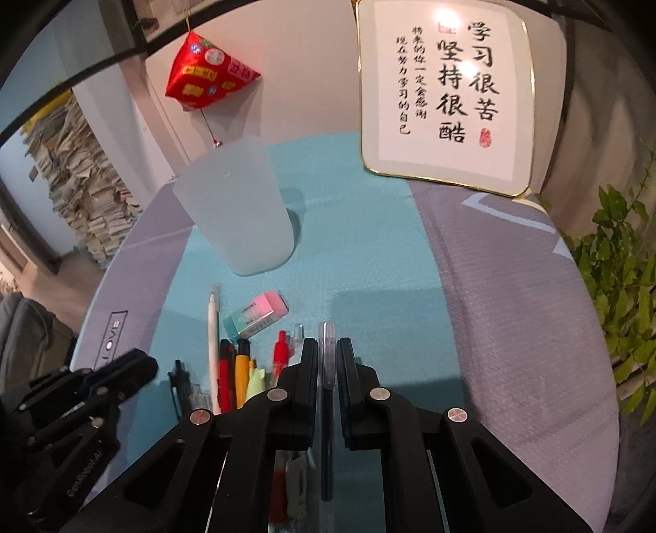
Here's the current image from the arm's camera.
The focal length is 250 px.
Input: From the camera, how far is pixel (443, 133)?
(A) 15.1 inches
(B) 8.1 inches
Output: (B)
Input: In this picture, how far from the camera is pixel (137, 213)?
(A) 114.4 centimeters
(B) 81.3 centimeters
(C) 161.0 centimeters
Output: (B)
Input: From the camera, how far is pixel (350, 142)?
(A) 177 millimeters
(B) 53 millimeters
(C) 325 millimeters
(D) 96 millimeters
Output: (C)
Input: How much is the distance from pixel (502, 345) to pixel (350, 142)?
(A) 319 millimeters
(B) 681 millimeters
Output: (A)
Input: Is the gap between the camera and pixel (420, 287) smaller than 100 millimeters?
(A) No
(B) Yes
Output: (A)
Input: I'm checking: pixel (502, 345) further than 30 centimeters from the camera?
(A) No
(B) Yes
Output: (A)
